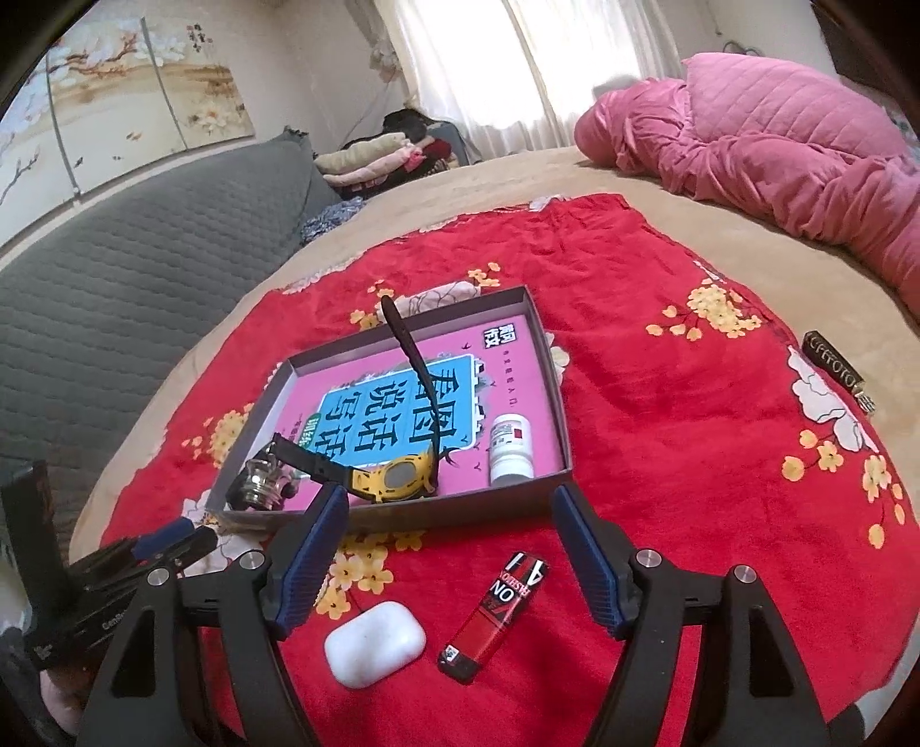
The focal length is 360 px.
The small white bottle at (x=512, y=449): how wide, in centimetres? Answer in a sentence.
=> For the small white bottle at (x=512, y=449), the width is 2.6 cm.
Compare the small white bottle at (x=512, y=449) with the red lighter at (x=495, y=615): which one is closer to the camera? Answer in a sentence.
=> Weighing the small white bottle at (x=512, y=449) against the red lighter at (x=495, y=615) for camera distance, the nearer is the red lighter.
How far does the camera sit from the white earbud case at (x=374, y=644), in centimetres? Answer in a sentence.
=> The white earbud case at (x=374, y=644) lies at roughly 15.3 cm from the camera.
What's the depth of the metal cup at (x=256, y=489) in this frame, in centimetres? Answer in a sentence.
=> The depth of the metal cup at (x=256, y=489) is 24.6 cm.
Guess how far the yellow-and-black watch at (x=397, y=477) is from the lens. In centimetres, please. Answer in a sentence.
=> The yellow-and-black watch at (x=397, y=477) is at a depth of 22.9 cm.
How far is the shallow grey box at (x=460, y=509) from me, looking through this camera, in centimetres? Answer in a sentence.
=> Measured from the camera, the shallow grey box at (x=460, y=509) is 19.7 cm away.
